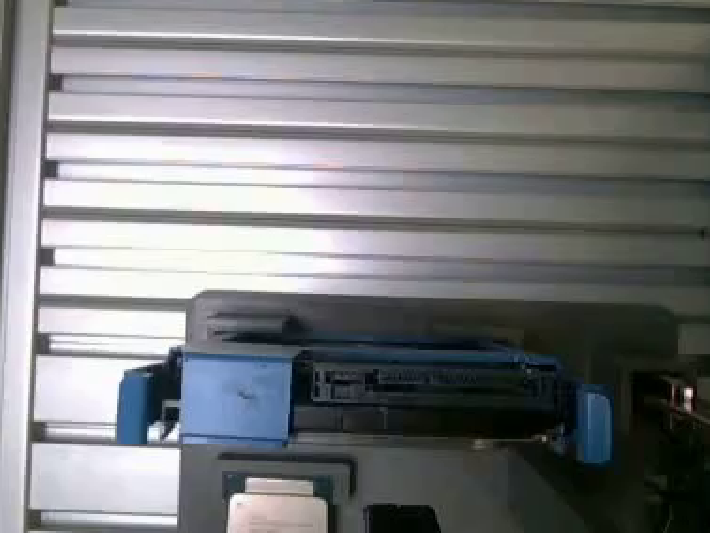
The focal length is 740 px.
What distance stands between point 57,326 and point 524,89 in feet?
0.775

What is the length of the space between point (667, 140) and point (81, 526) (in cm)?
31.5

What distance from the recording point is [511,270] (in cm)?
33.1

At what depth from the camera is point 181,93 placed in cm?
33.4

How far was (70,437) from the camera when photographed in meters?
0.334

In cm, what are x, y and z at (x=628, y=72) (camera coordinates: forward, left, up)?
(33.1, -12.2, 8.7)

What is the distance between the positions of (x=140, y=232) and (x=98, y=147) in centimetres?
4.4

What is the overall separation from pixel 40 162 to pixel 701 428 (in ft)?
0.964

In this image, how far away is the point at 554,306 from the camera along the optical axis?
1.075ft

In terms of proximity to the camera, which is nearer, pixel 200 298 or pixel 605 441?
pixel 605 441

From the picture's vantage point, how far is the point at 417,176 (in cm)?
33.1

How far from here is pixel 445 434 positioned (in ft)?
0.579

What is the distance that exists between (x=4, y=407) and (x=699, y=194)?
326 mm

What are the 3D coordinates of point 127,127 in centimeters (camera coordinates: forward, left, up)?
(33.5, 10.4, 6.4)

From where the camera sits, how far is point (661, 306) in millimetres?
330

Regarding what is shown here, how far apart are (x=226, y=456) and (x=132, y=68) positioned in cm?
17.9

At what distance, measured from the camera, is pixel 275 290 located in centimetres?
33.1

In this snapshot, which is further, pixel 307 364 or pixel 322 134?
pixel 322 134

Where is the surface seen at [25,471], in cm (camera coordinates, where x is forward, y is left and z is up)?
(33.2, 14.8, -9.2)

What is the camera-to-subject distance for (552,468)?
319 millimetres

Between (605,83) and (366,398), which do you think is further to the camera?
(605,83)
